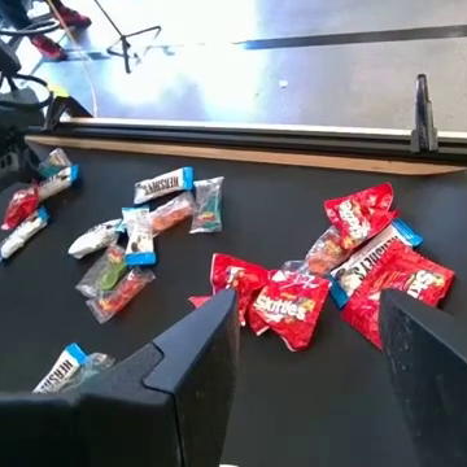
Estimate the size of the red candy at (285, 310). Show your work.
Real size ≈ 5.7 cm
Endpoints: (277, 333), (299, 274)
Size in pixels = √((299 − 277)² + (333 − 274)²) = 63 px
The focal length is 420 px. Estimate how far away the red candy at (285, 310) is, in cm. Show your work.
Depth = focal length × real size / size in pixels = 420 × 5.7 / 63 = 38.0 cm
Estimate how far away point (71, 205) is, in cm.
59.3
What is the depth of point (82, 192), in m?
0.599
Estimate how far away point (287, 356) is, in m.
0.368
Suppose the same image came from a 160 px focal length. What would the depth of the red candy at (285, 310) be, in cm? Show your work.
Depth = focal length × real size / size in pixels = 160 × 5.7 / 63 = 14.5 cm
